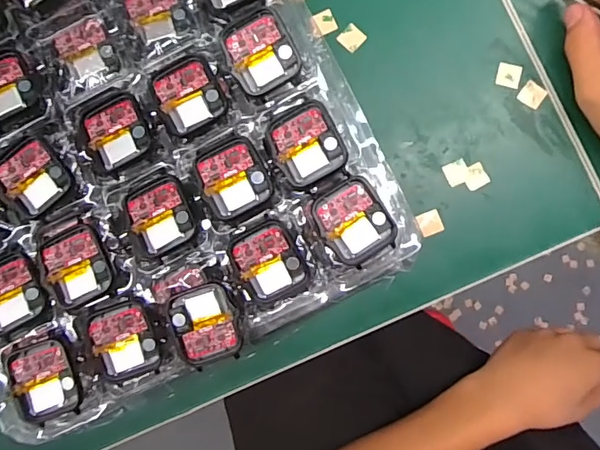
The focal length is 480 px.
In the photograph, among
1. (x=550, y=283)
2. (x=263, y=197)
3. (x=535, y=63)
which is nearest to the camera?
(x=263, y=197)

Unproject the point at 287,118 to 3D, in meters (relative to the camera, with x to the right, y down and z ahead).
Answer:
(-0.007, -0.060, 0.269)

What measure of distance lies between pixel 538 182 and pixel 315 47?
17.5 cm

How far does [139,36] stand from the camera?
0.939 ft

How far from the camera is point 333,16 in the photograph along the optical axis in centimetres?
32.9

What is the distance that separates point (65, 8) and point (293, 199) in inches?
7.04

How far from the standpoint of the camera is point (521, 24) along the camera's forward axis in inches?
12.80

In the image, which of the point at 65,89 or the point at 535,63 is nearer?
the point at 65,89

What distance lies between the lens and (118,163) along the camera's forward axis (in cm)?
27.3

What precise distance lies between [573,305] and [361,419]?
76.7 centimetres

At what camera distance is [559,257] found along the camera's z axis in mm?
1007

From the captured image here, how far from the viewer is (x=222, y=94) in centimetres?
27.6

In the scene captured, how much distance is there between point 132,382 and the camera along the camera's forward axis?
0.277 m

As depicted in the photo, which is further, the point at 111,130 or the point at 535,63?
the point at 535,63

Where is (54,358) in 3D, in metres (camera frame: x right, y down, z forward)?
(-0.139, 0.075, 0.269)

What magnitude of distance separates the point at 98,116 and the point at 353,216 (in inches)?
6.21

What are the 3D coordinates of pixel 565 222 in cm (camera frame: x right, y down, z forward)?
(17.8, -0.2, 31.8)

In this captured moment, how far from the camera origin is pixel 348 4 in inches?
13.02

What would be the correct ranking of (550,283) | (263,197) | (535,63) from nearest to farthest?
1. (263,197)
2. (535,63)
3. (550,283)

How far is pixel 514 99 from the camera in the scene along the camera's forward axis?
0.321 m

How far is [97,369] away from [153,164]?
124 millimetres

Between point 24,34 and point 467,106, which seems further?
point 467,106

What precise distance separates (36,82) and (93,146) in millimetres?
53
